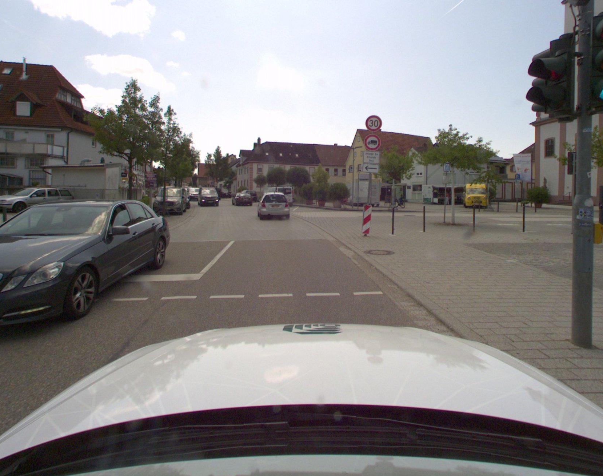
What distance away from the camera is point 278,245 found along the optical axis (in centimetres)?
1028

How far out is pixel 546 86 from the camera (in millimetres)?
3176

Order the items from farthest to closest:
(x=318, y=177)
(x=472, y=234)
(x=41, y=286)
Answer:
1. (x=318, y=177)
2. (x=472, y=234)
3. (x=41, y=286)

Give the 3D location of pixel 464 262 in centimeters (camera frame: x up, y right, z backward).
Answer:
(-49, 344, -753)

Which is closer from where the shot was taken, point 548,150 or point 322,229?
point 322,229

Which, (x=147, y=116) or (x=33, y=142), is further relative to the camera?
(x=33, y=142)

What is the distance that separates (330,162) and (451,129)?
57133mm

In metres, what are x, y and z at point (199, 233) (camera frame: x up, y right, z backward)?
(0.20, -3.93, -13.76)

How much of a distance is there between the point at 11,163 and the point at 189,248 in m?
32.0

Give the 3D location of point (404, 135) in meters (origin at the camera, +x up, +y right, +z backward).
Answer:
(19.53, 19.84, -65.59)

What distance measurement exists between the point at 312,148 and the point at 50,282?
72738mm

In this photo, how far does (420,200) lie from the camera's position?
4961cm

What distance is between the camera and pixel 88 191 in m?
23.4

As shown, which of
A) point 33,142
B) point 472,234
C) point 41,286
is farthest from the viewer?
point 33,142

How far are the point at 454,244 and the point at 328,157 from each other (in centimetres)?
6640

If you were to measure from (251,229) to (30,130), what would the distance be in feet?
102

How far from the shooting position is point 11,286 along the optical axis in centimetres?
433

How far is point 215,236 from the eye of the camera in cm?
1285

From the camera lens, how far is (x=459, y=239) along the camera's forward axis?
11192mm

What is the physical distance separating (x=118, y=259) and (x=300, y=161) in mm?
67937

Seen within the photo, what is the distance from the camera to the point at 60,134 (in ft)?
110

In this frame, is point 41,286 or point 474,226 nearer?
point 41,286

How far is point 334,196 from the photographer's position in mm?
28853
